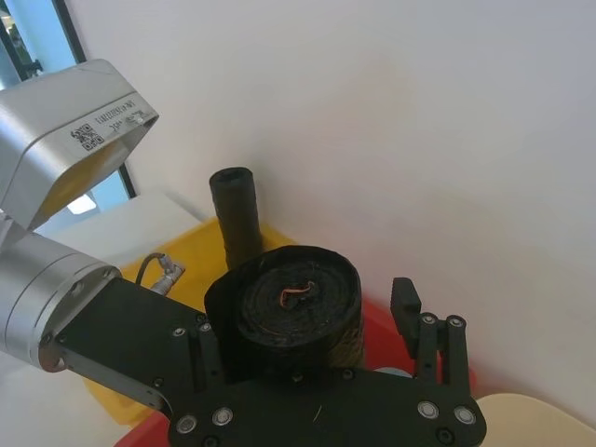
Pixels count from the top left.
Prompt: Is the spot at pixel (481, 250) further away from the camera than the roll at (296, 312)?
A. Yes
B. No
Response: A

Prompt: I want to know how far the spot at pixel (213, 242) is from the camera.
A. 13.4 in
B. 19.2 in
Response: B

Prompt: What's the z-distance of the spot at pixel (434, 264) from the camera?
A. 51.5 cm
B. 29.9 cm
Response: B

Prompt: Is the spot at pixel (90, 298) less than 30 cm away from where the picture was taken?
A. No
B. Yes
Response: B

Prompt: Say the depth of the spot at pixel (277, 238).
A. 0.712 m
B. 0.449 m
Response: B

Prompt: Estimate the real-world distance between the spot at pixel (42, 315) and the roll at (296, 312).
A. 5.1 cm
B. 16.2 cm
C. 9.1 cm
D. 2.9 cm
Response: C

